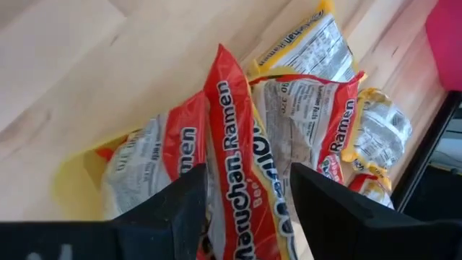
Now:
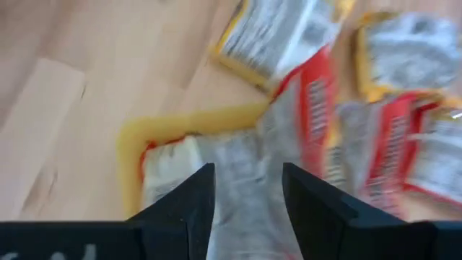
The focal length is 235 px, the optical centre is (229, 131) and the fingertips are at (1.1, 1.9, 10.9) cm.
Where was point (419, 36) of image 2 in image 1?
[394, 128]
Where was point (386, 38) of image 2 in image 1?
[377, 119]
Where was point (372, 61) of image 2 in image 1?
[360, 131]
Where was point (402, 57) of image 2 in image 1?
[378, 138]
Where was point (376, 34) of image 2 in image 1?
[372, 111]
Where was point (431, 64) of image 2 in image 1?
[389, 150]
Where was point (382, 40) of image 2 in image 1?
[374, 118]
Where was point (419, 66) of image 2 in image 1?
[384, 149]
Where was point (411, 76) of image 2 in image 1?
[375, 153]
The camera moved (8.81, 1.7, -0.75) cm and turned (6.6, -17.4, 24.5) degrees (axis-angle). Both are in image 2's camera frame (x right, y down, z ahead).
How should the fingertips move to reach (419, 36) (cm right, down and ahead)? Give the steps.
In image 1: (394, 128)
Lens distortion: small
With the camera's turn undone = (394, 128) rotated by (-6.6, 17.4, -24.5) degrees = (511, 50)
Disparity in x = 511 - 419 = 92 px
Pixels from centre = 511 - 229 = 282 px
Depth = (focal length * move right - pixels from centre * move ahead) / disparity = (235 * 8.81 - 282 * (-0.75)) / 92 = (2070.35 - (-211.5)) / 92 = 2281.85 / 92 = 24.8 cm
Right of the camera ~ 20.4 cm
Down from the camera ~ -10.2 cm
Offset = (right, down, depth) - fingertips = (20.4, -10.2, 24.8) - (1.1, 1.9, 10.9) = (19.3, -12.1, 13.9) cm
Would the fingertips close on that exact spot? no
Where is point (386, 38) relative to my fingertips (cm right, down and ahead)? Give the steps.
In image 1: (377, 119)
Lens distortion: small
With the camera's turn undone = (377, 119) rotated by (-6.6, 17.4, -24.5) degrees = (478, 52)
Disparity in x = 478 - 386 = 92 px
Pixels from centre = 478 - 229 = 249 px
Depth = (focal length * move right - pixels from centre * move ahead) / disparity = (235 * 8.81 - 249 * (-0.75)) / 92 = (2070.35 - (-186.75)) / 92 = 2257.1 / 92 = 24.5 cm
Right of the camera ~ 16.6 cm
Down from the camera ~ -9.8 cm
Offset = (right, down, depth) - fingertips = (16.6, -9.8, 24.5) - (1.1, 1.9, 10.9) = (15.5, -11.7, 13.6) cm
Would the fingertips close on that exact spot? no
